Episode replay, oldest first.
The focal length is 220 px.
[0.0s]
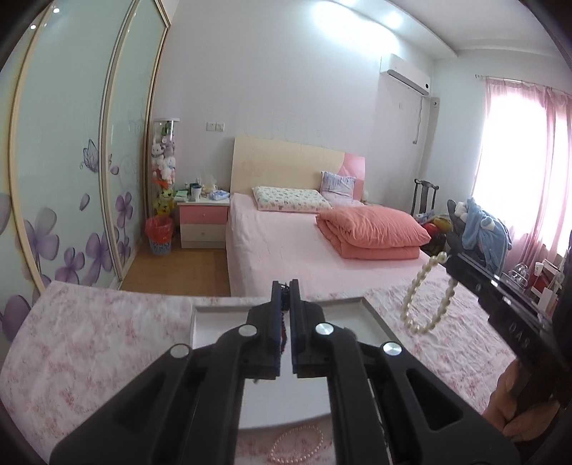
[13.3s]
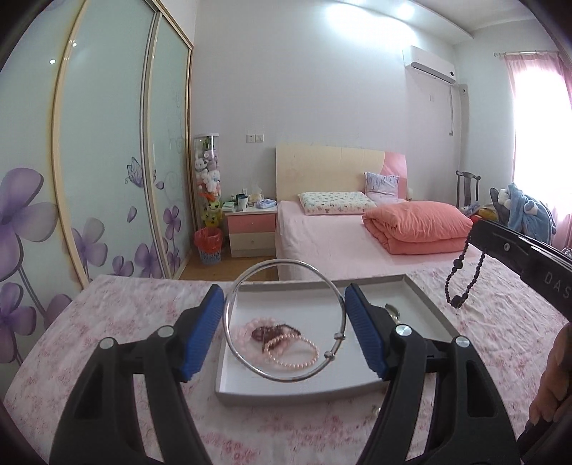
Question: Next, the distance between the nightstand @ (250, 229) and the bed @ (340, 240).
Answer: 3.0 feet

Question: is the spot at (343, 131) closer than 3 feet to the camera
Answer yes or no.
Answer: no

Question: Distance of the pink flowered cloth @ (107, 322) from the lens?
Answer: 0.9 feet

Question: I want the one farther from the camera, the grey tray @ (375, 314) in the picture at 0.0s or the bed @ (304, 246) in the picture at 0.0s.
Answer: the bed

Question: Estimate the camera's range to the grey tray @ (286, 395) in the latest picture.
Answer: 0.6 feet

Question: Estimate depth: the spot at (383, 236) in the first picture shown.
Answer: 4.1 feet

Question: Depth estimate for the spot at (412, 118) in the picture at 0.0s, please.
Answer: 7.8 feet

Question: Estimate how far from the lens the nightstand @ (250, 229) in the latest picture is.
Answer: 6.5 feet

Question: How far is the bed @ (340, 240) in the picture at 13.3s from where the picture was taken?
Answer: 4.5 feet

